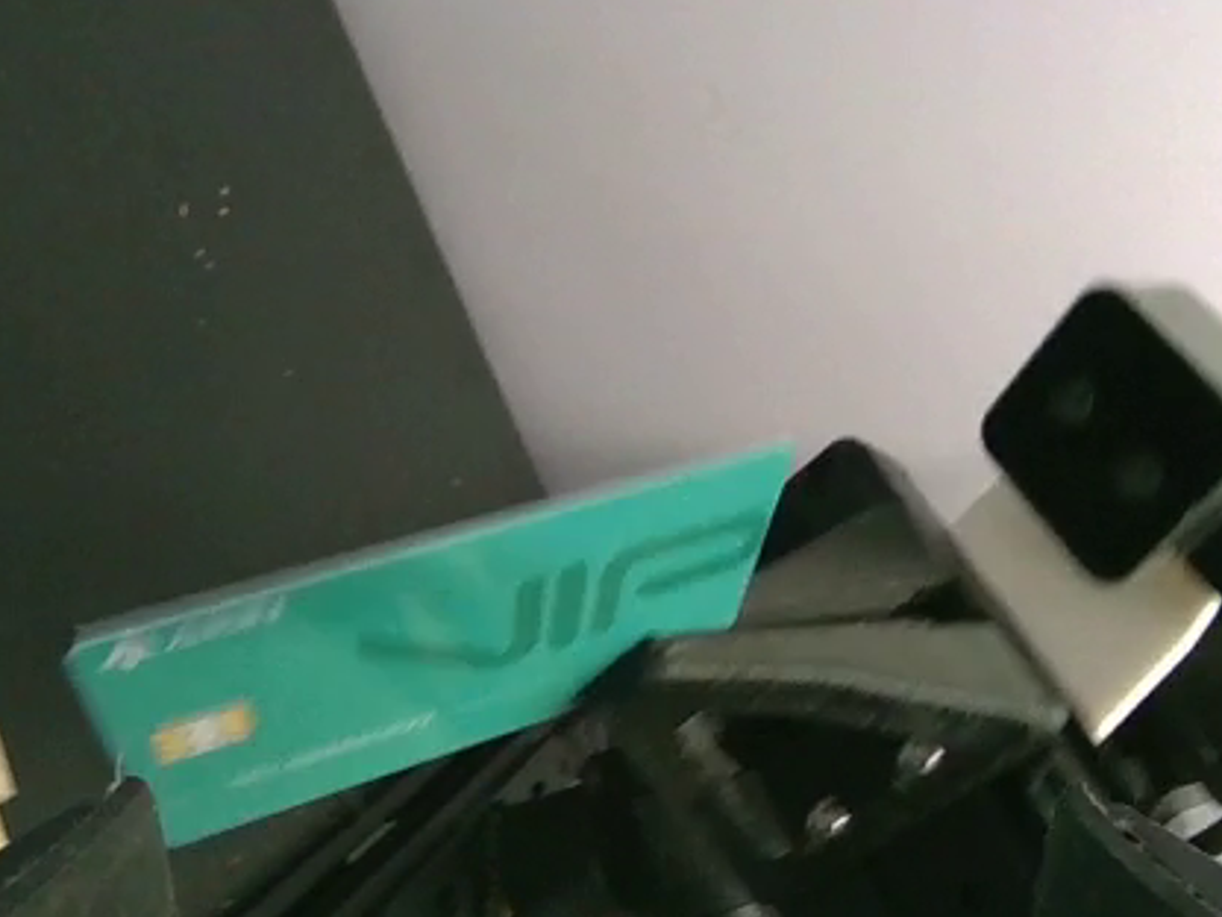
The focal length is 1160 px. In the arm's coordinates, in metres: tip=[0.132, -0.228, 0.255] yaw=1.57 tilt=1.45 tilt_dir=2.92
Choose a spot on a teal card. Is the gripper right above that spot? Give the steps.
Teal card: pixel (439, 630)
Spot straight below the gripper: left of the picture
Gap right in the picture ≈ 0.003 m
Gap up in the picture ≈ 0.039 m
Picture right, in the arm's axes = (cos(yaw), sin(yaw)) = (cos(1.57), sin(1.57)) = (0.001, 1.000)
Picture up, in the arm's axes = (-sin(yaw), cos(yaw)) = (-1.000, 0.001)
Move = gap right × picture right + gap up × picture up = 0.003 × (0.001, 1.000) + 0.039 × (-1.000, 0.001) = (-0.039, 0.003) m
New position = tip + move = (0.132, -0.228) + (-0.039, 0.003) = (0.093, -0.225) m
Distance to move = √((-0.039)² + 0.003²) = 0.039 m
Lined up (within 0.02 m)? 0.039 ≥ 0.02, so no
